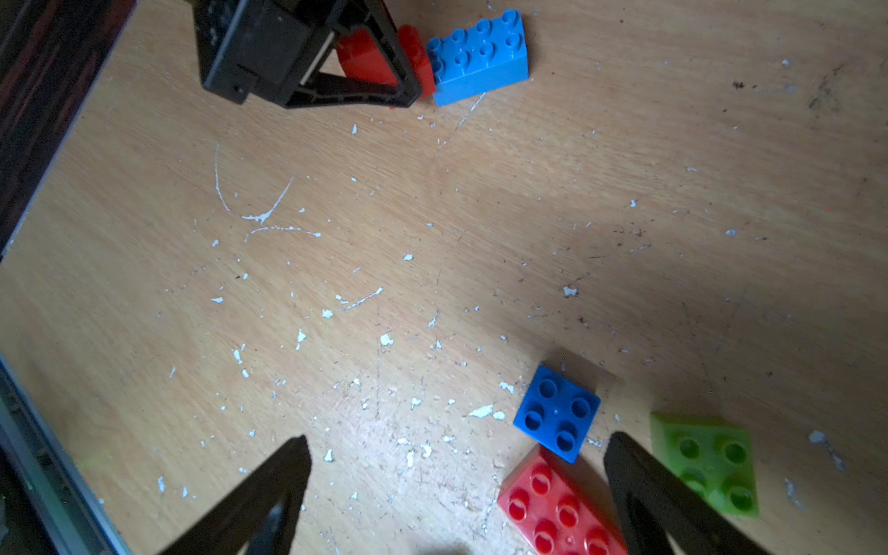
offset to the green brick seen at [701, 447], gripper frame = 105 mm to the right; 31 mm down; 25 mm forward
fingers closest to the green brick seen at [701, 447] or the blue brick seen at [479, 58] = green brick
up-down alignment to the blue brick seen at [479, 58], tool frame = 114 mm up
